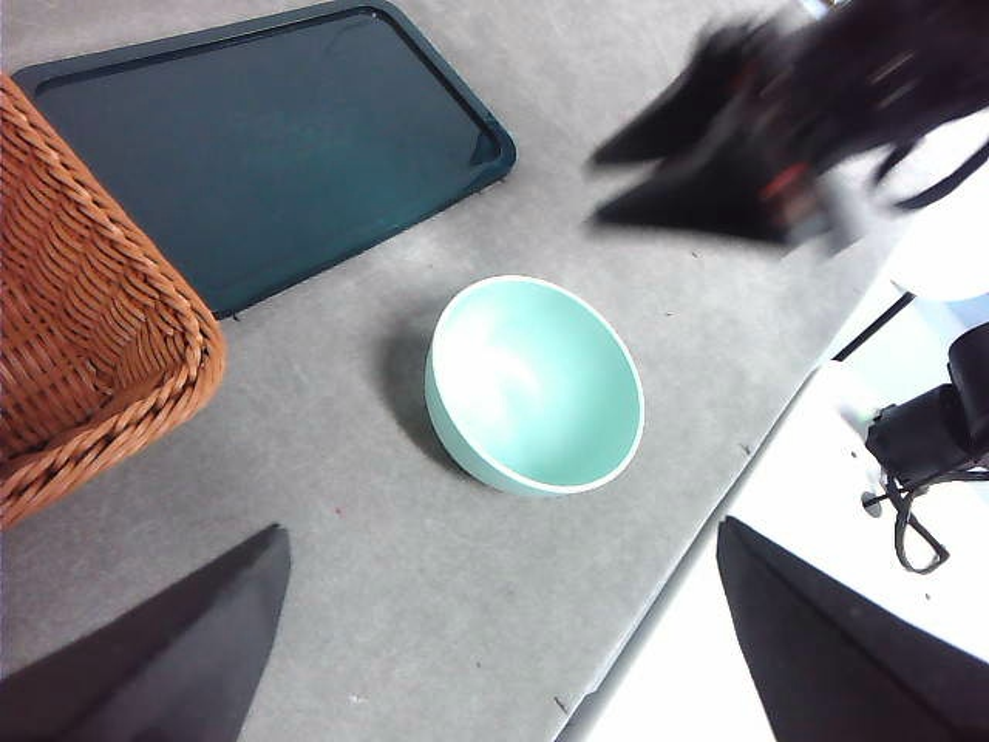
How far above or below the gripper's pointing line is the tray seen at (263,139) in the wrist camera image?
Up 5.4 centimeters

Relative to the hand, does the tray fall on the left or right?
Left

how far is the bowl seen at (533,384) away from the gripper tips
~30.2 centimeters

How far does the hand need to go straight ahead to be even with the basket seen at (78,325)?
~18.3 centimeters

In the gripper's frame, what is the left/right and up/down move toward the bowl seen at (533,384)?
Right 1.6 centimeters, down 8.5 centimeters

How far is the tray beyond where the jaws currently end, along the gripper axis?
~32.4 centimeters

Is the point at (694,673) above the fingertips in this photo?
No

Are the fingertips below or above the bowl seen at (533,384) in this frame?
Below

